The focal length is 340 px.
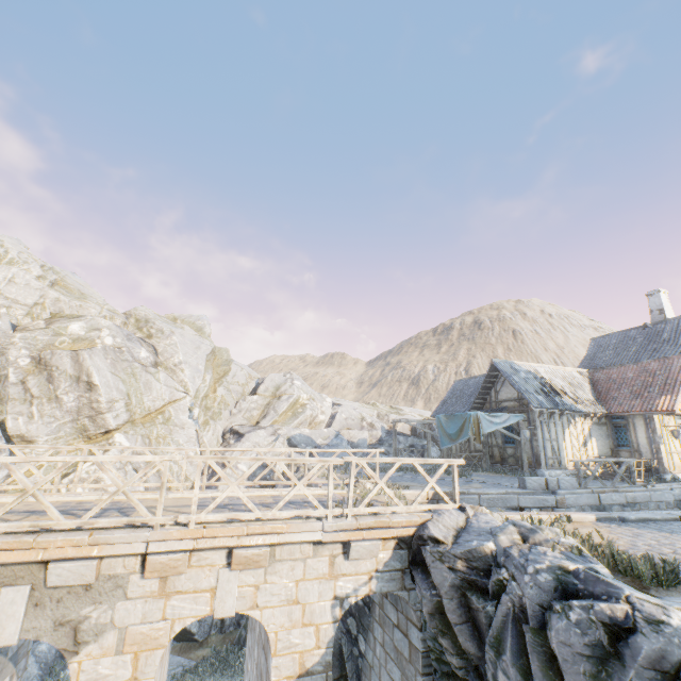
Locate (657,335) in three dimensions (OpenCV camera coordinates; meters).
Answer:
(21.50, -0.33, 23.12)

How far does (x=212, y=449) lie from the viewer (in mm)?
10133

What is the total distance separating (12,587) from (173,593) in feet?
7.52

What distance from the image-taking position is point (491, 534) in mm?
6035

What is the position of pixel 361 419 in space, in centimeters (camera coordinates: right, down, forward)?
(195, 745, 3200)

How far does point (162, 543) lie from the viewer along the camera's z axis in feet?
18.7

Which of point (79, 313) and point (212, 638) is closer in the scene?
point (212, 638)

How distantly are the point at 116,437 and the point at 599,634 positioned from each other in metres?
22.4

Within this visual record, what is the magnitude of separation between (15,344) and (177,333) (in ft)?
32.3

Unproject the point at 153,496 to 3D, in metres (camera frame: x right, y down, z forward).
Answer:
(-4.87, 4.06, 8.88)

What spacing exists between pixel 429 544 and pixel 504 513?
2360 millimetres

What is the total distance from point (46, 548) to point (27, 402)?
1762 cm

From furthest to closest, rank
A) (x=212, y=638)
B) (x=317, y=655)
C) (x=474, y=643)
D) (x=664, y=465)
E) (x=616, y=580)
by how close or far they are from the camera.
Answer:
(x=664, y=465) > (x=212, y=638) > (x=317, y=655) > (x=474, y=643) > (x=616, y=580)

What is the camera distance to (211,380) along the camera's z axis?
91.2 feet

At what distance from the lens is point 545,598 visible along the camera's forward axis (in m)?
4.61

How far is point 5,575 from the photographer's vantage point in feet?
17.1

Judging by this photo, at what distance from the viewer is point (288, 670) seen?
6062 millimetres

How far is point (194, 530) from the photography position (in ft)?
19.3

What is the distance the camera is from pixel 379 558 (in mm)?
7043

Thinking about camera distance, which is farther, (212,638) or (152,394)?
(152,394)

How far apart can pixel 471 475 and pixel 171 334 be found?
77.3ft

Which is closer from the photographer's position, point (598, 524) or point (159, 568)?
point (159, 568)

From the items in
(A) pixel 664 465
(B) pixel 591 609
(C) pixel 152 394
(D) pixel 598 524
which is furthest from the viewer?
(C) pixel 152 394
